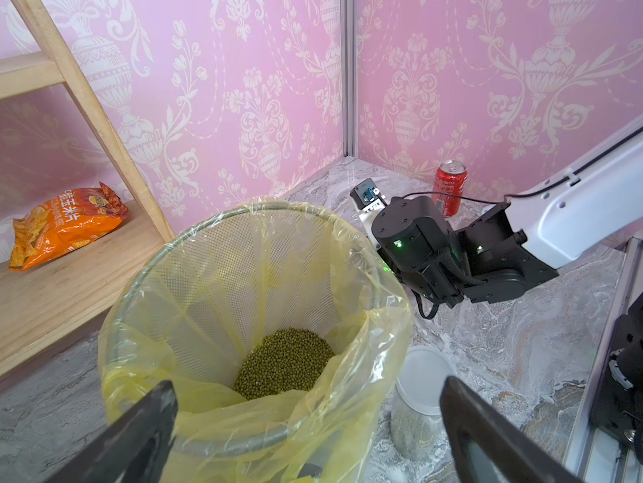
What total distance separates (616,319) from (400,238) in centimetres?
45.6

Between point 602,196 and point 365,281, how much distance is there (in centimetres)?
20.6

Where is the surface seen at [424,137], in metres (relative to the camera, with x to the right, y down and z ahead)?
(0.291, -0.279, 0.780)

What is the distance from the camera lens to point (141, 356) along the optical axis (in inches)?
8.43

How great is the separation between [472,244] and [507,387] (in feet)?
0.784

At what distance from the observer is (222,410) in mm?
189

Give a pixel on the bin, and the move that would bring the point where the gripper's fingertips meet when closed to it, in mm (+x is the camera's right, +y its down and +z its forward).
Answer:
[244, 260], offset (-98, -26, 254)

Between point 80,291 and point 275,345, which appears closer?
point 80,291

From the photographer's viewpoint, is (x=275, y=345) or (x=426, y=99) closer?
(x=275, y=345)

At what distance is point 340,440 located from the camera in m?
0.178

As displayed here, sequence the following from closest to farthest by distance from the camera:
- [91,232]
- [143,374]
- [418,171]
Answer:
1. [143,374]
2. [91,232]
3. [418,171]

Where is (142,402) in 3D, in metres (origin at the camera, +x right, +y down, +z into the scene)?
(-0.053, 0.044, 0.078)

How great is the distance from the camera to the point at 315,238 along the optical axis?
12.45 inches

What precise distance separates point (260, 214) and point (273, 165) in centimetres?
49.0

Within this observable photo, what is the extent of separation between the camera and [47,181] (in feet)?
1.422

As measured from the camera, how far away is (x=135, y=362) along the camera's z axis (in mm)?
206

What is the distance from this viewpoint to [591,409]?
1.274ft

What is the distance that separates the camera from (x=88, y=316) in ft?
1.015
